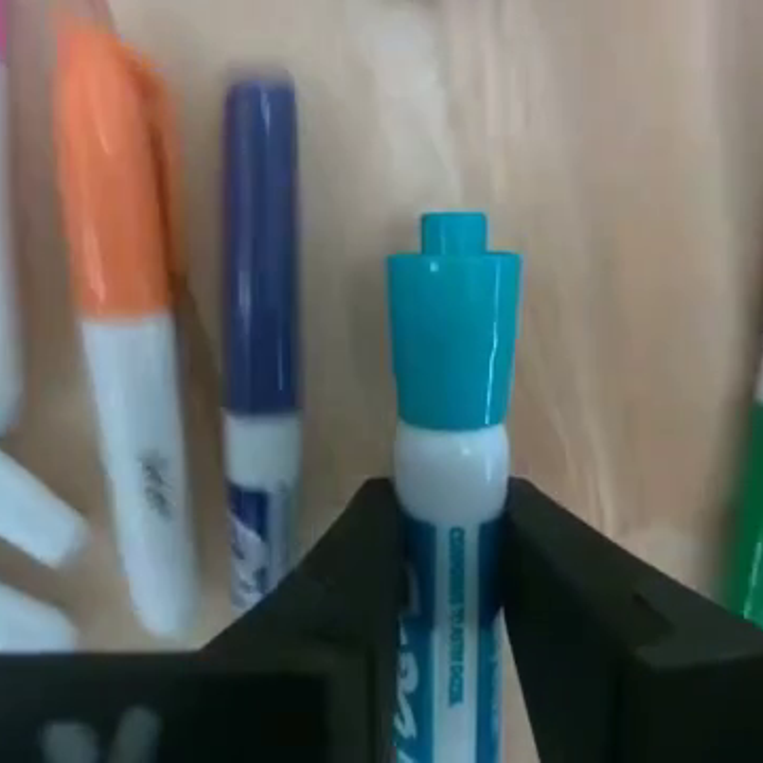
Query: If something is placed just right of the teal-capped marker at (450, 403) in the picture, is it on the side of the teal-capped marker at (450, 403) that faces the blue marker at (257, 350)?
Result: no
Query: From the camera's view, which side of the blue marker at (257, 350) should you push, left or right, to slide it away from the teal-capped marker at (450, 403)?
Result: right
